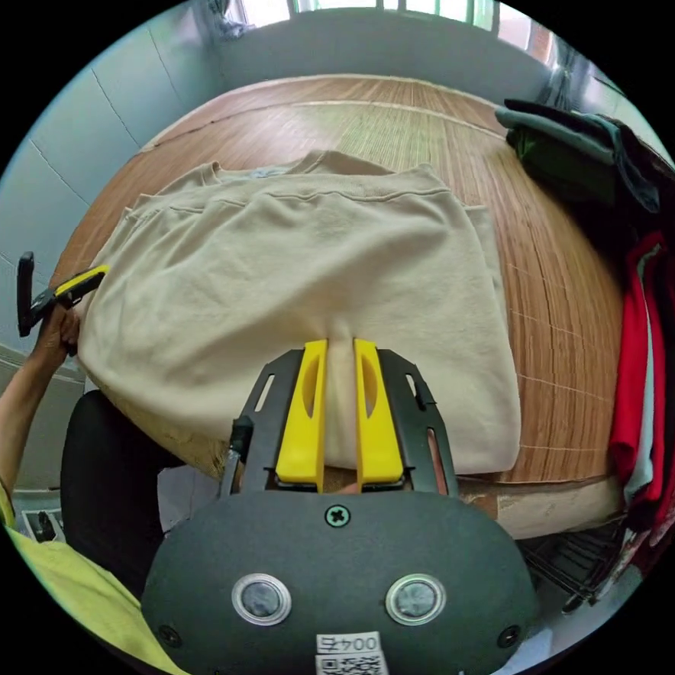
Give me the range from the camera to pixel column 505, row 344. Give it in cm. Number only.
14.6
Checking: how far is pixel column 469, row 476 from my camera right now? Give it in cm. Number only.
14.7
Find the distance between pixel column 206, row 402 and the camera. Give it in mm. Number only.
148
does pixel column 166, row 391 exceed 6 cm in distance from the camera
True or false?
true
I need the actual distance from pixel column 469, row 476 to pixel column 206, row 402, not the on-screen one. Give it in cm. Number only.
24.4
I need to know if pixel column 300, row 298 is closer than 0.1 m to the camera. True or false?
false
